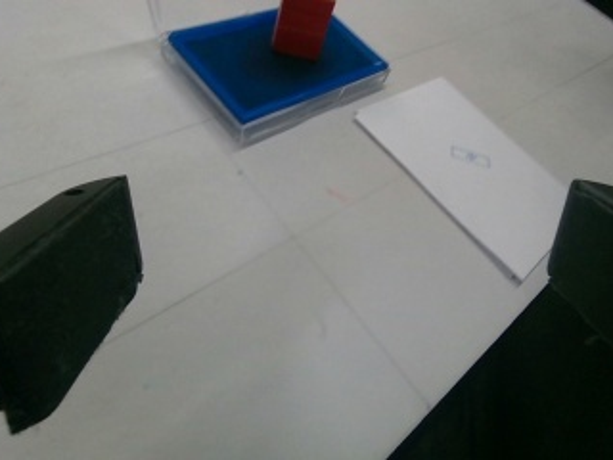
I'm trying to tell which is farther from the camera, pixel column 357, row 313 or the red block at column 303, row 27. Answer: the red block at column 303, row 27
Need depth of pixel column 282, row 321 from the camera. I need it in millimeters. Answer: about 196 mm
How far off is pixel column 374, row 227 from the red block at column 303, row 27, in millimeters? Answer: about 135 mm
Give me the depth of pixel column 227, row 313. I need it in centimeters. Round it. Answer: about 19 cm
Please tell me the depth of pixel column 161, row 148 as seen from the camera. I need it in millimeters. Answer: about 232 mm
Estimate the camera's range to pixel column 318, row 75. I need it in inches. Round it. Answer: about 11 in
